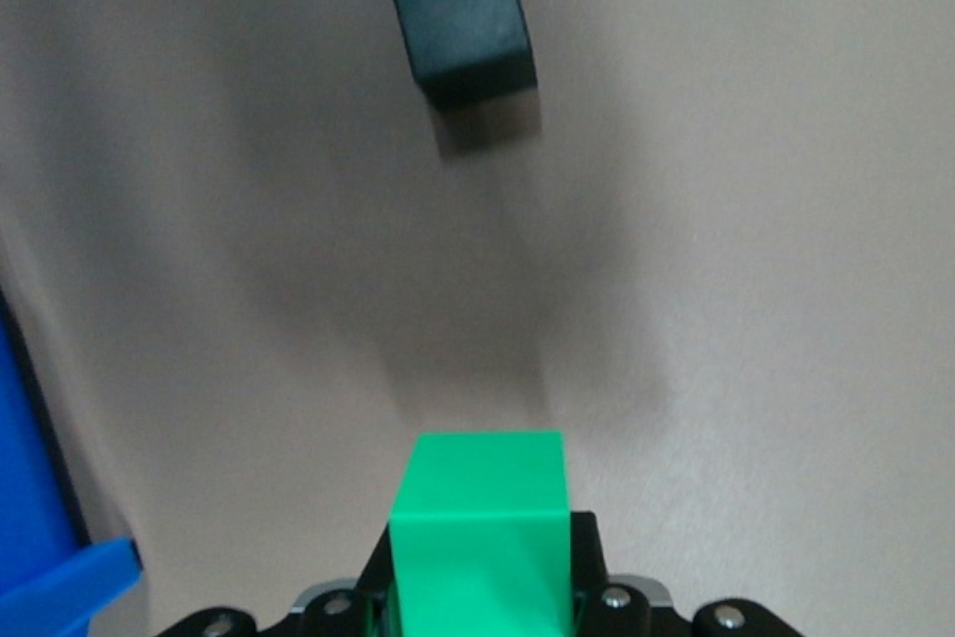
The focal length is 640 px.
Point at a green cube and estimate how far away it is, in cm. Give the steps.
Location: (481, 516)
Edges: (394, 549), (569, 543)
Size in pixels = √((569 - 394)² + (549 - 543)²) = 175 px
True size ≈ 3.4 cm
Distance = focal length × true size / size in pixels = 640 × 3.4 / 175 = 12.4 cm
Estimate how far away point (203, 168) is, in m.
0.22
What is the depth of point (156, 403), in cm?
22.5
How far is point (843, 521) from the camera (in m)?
0.21
